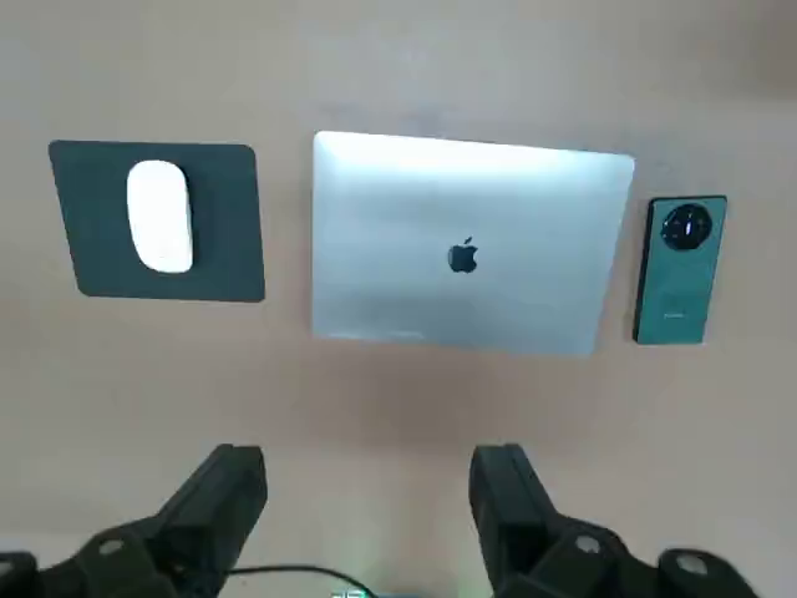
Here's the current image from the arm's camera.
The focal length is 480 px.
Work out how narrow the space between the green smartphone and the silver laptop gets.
2.5cm

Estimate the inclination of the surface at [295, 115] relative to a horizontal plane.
0 degrees

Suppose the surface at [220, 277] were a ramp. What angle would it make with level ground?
1 degree

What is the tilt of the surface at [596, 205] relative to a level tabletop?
0 degrees

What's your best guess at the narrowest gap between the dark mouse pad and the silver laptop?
5.3cm

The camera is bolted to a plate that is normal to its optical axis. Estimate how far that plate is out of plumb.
71 degrees

